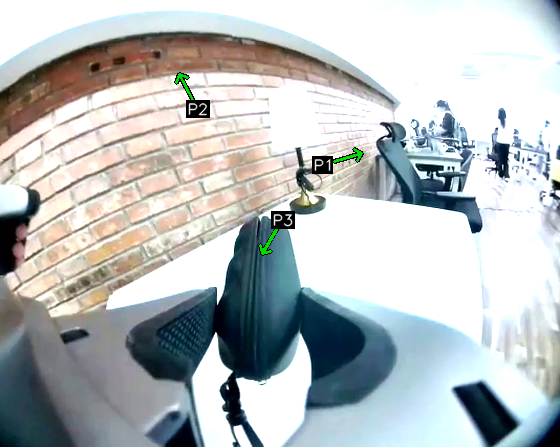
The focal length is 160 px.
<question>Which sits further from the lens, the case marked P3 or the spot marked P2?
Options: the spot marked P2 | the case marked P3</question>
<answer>the spot marked P2</answer>
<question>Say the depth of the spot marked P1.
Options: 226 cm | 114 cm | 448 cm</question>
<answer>114 cm</answer>
